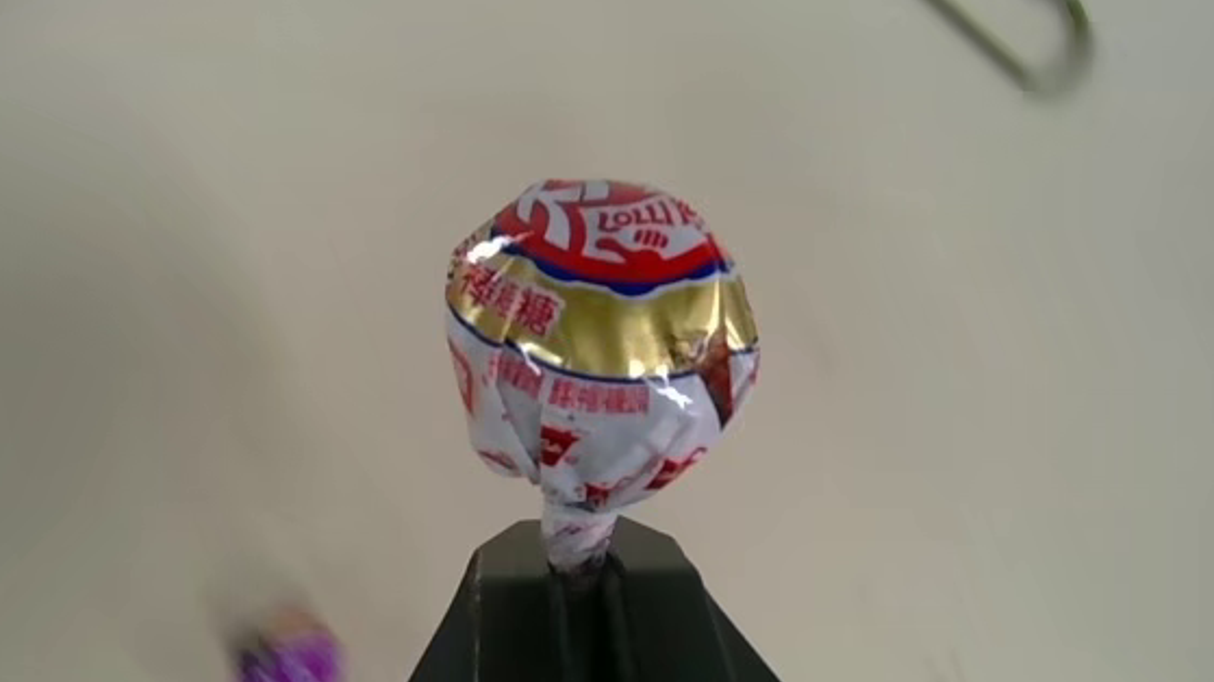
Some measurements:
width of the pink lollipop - 3 cm
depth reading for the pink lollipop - 7 cm
